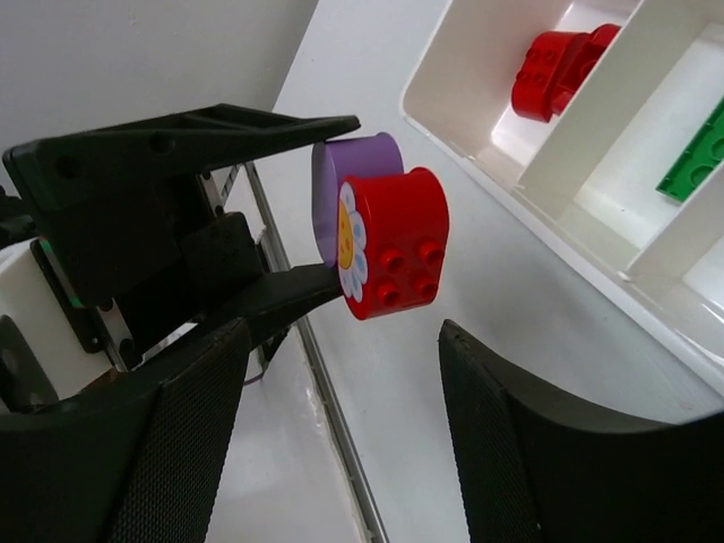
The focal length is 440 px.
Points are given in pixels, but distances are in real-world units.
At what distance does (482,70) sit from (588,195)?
125mm

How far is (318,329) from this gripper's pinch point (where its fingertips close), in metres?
0.430

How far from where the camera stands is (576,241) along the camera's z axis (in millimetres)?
228

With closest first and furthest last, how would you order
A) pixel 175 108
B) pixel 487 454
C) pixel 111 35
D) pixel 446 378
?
pixel 487 454
pixel 446 378
pixel 111 35
pixel 175 108

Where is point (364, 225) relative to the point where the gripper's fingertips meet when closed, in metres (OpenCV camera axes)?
(0.007, -0.036, 0.012)

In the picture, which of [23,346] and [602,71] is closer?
[23,346]

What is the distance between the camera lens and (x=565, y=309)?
1.010ft

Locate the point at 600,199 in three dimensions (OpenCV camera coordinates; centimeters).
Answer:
(15.7, -5.2, 29.0)

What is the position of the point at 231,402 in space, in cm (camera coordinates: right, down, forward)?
(-3.8, 3.6, 13.0)

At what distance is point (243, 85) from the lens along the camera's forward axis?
30.60 inches

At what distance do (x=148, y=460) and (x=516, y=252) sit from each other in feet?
1.028

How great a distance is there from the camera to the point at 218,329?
0.428ft

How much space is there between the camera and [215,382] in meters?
0.116

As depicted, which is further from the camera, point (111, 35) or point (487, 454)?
point (111, 35)

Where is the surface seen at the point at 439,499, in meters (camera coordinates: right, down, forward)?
(0.067, 0.191, 0.380)

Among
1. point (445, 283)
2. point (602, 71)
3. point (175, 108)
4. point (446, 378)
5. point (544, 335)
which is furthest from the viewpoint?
point (175, 108)

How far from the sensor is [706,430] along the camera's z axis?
39mm

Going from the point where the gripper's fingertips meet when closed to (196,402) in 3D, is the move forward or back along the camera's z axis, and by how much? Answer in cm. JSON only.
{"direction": "back", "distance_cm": 4.7}

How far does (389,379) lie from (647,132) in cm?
30.3

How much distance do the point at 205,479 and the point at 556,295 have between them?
273 millimetres

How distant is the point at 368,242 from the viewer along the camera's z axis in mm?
161

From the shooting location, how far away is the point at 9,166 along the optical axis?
0.144 metres

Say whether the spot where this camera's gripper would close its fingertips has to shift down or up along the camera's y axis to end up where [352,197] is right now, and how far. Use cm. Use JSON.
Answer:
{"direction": "up", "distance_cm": 4.7}

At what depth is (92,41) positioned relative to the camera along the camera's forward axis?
654mm

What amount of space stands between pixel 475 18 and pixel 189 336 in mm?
284

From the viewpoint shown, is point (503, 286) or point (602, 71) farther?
point (503, 286)

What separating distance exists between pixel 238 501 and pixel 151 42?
0.745 metres
